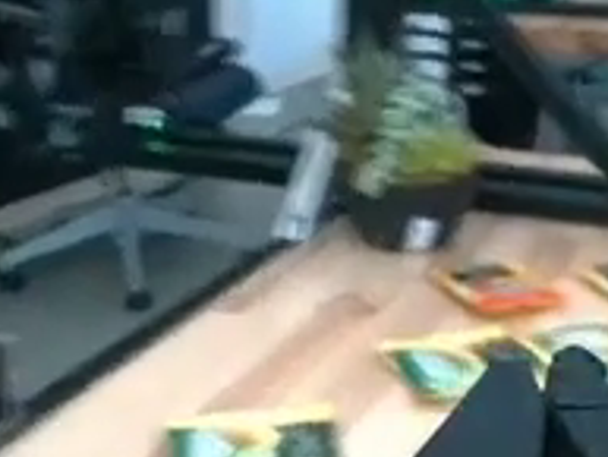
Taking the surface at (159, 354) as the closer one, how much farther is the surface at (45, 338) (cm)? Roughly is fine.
189 cm
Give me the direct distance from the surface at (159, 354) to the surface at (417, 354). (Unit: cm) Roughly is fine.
14 cm
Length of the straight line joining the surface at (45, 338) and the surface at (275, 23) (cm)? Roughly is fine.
171 cm
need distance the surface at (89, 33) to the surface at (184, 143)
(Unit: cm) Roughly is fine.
12 cm
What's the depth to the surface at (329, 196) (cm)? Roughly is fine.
76 cm
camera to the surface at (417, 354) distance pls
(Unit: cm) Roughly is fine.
55 cm
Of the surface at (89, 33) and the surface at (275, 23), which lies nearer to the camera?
the surface at (89, 33)
